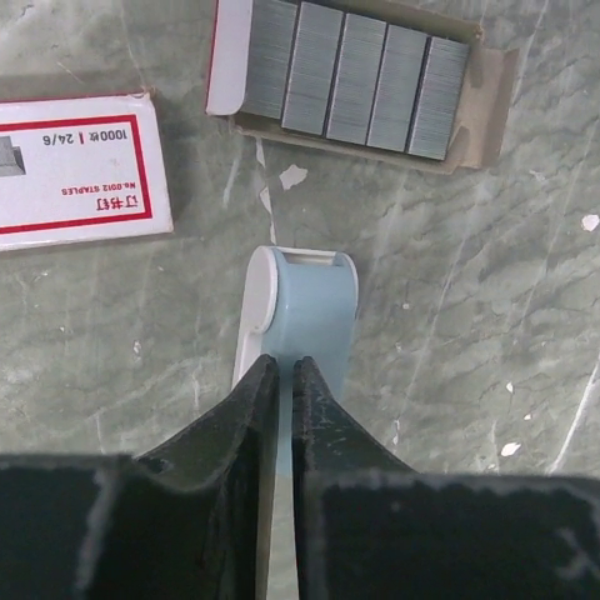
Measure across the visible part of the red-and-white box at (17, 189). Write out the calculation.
Actual size ~ 3.6 cm
Edges: (8, 103), (24, 247)
Apparent size = sqrt((24 - 8)**2 + (247 - 103)**2) = 145 px
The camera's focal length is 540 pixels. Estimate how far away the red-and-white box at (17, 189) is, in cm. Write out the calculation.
Distance from the camera = focal length * actual size / apparent size = 540 * 3.6 / 145 = 13.4 cm
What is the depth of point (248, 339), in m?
0.168
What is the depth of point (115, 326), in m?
0.170
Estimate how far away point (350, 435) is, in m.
0.092
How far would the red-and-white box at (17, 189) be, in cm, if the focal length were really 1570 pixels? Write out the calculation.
Distance from the camera = focal length * actual size / apparent size = 1570 * 3.6 / 145 = 39.0 cm
